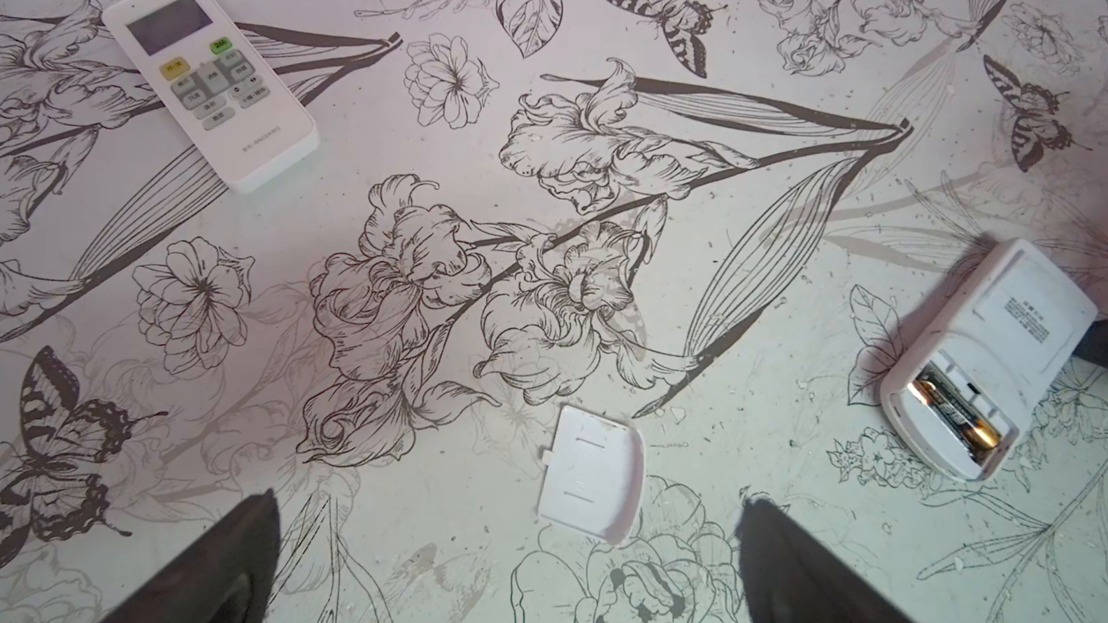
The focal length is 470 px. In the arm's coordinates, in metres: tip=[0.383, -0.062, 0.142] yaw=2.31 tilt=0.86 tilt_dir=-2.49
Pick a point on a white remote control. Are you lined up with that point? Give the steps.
White remote control: at (217, 85)
Where the gripper would land, going straight down: (474, 496)
Offset right in the image: about -0.138 m
Offset up in the image: about 0.188 m
Image right, in the arm's axes = (cos(yaw), sin(yaw)) = (cos(2.31), sin(2.31)) = (-0.674, 0.739)
Image up, in the arm's axes = (-sin(yaw), cos(yaw)) = (-0.739, -0.674)
Move = offset right * image right + offset up * image up = -0.138 * (-0.674, 0.739) + 0.188 * (-0.739, -0.674) = (-0.046, -0.229) m
Goal = tip + move = (0.383, -0.062) + (-0.046, -0.229) = (0.337, -0.291) m
Distance to move = sqrt((-0.046)^2 + (-0.229)^2) = 0.234 m
Lined up (within 0.02 m)? 0.234 >= 0.02, so no
